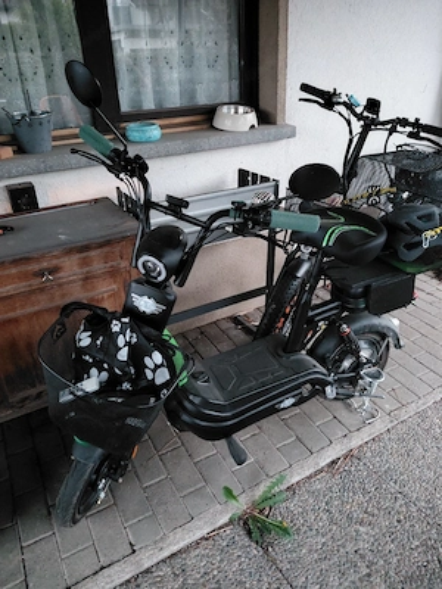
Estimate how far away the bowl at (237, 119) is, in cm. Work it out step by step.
Edge pixels: (212, 120), (258, 120)
True size ≈ 21.8 cm
Size in pixels = 258 - 212 = 46 px
Focal length ≈ 430 px
Distance = focal length * true size / size in pixels = 430 * 21.8 / 46 = 203.8 cm
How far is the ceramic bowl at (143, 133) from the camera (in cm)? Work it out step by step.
Edge pixels: (124, 132), (161, 131)
True size ≈ 15.9 cm
Size in pixels = sqrt((161 - 124)^2 + (132 - 131)^2) = 37 px
Distance = focal length * true size / size in pixels = 430 * 15.9 / 37 = 184.8 cm
